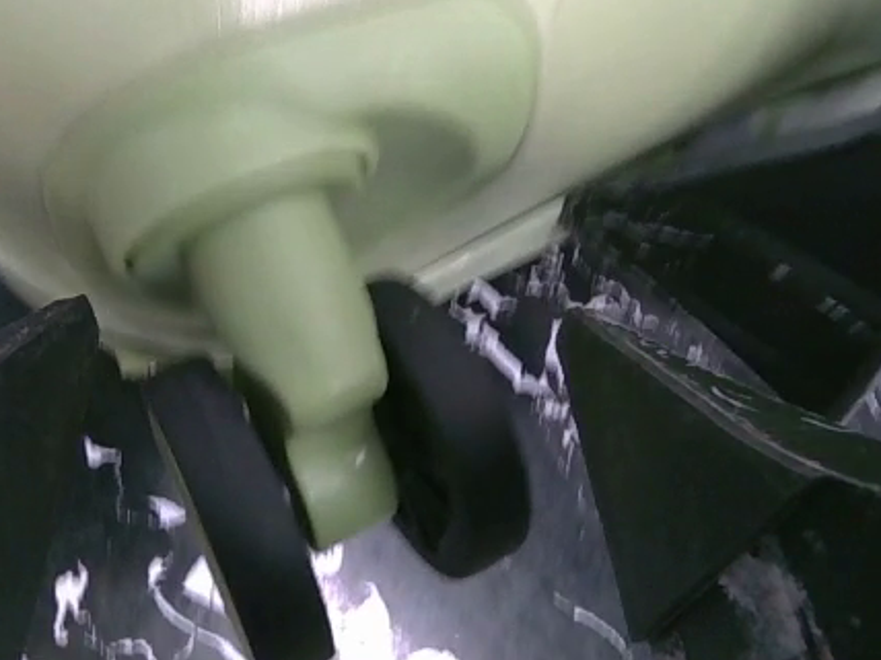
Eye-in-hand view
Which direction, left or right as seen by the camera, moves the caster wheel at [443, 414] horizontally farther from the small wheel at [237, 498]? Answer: right
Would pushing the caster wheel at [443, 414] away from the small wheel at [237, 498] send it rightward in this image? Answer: yes
